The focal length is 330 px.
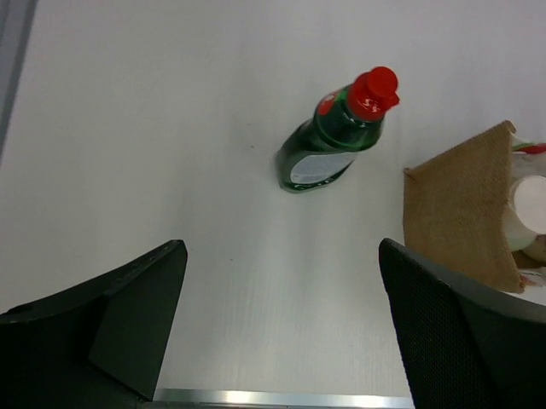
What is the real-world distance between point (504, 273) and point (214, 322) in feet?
0.91

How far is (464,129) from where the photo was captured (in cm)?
43.4

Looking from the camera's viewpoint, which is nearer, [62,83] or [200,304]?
[200,304]

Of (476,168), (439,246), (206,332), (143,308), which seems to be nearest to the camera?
(143,308)

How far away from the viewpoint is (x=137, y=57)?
0.40 metres

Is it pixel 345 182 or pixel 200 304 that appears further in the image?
pixel 345 182

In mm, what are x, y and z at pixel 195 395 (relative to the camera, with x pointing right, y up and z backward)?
(-86, -201, -347)

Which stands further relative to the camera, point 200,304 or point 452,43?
point 452,43

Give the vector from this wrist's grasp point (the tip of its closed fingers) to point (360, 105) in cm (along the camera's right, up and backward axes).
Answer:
(5.2, 8.2, -6.1)

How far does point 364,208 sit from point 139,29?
1.163 feet

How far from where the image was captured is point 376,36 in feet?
1.46

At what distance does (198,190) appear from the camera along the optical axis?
384 mm

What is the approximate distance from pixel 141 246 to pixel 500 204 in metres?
0.34

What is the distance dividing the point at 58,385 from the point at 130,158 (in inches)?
13.62

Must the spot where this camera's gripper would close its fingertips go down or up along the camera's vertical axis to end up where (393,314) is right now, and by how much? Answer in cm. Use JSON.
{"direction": "down", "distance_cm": 2.4}

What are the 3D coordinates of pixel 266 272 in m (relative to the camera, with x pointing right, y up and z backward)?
(-0.012, -0.076, -0.376)

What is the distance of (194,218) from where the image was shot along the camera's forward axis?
1.239 ft

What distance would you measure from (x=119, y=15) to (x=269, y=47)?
19.0 centimetres

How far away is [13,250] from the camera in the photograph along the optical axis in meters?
0.35

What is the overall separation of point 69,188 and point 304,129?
10.96 inches

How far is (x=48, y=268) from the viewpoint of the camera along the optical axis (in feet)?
1.16

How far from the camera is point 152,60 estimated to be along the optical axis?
404 mm

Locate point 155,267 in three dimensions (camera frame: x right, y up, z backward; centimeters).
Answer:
(-4.3, -2.2, -11.8)

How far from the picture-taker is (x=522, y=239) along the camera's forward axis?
26.7cm

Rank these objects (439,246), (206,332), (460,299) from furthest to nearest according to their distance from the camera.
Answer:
(206,332) > (439,246) > (460,299)

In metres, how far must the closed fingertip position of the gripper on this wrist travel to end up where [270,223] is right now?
0.24

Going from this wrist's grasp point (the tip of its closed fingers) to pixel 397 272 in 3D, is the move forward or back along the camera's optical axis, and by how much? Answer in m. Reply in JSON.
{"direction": "back", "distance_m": 0.025}
